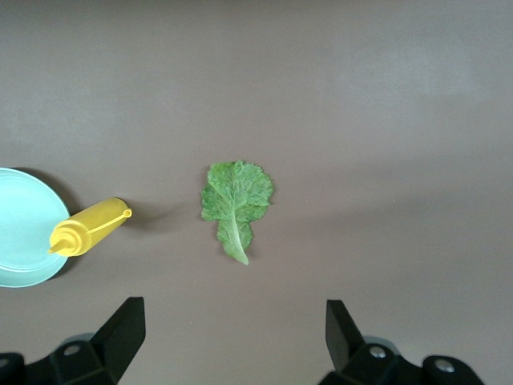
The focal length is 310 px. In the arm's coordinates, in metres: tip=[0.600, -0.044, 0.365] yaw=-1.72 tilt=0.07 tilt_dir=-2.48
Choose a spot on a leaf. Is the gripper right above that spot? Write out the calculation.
Leaf: pixel (236, 194)
Spot straight below the gripper: (238, 195)
Error right in the picture ≈ -0.003 m
Error up in the picture ≈ 0.002 m
Picture right, in the arm's axes = (cos(yaw), sin(yaw)) = (cos(-1.72), sin(-1.72)) = (-0.149, -0.989)
Picture up, in the arm's axes = (-sin(yaw), cos(yaw)) = (0.989, -0.149)
Move = error right * picture right + error up * picture up = -0.003 * (-0.149, -0.989) + 0.002 * (0.989, -0.149) = (0.002, 0.003) m
Target = tip + move = (0.600, -0.044) + (0.002, 0.003) = (0.602, -0.041) m
Distance to move = sqrt(0.002^2 + 0.003^2) = 0.004 m
Lined up (within 0.02 m)? 0.004 < 0.02, so yes
